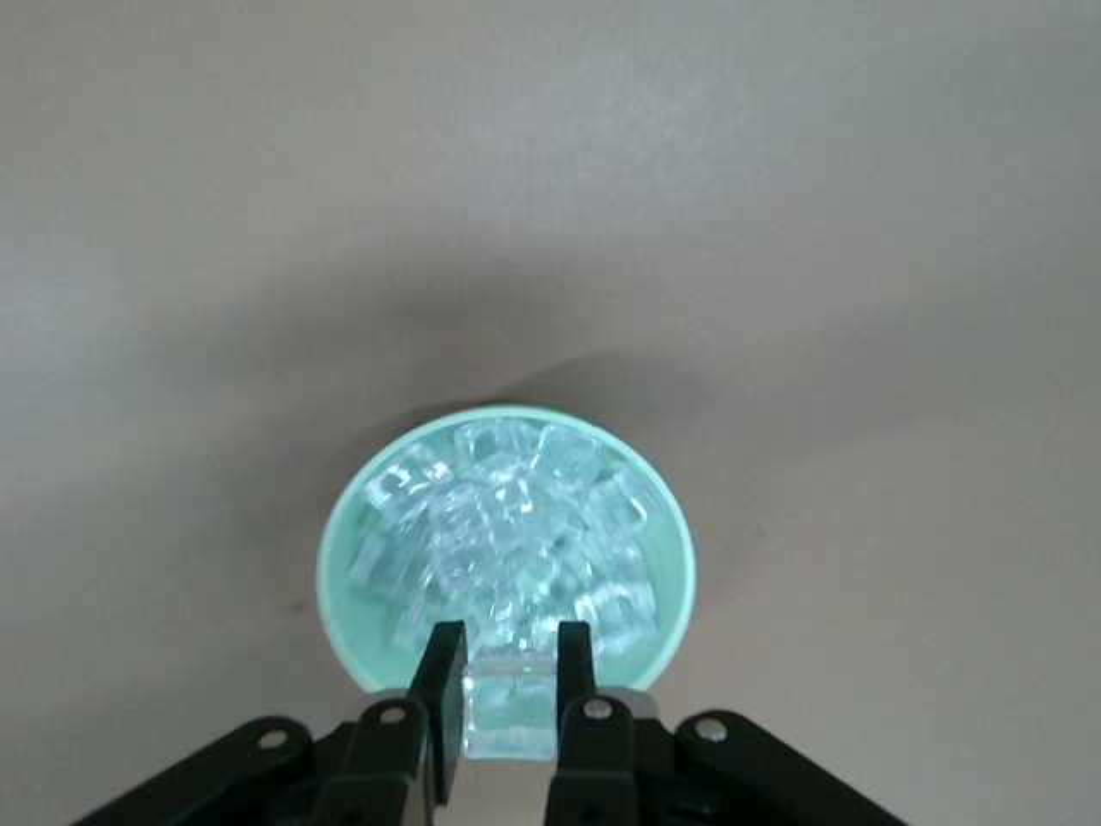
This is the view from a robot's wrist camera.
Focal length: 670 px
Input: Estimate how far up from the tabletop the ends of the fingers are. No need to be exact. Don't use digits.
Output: twelve centimetres
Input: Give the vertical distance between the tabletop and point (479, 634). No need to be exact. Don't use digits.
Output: three centimetres
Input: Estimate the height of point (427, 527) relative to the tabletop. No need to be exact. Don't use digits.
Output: three centimetres
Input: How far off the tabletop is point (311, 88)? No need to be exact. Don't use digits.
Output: zero centimetres
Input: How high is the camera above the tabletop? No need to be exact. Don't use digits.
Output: twenty-six centimetres
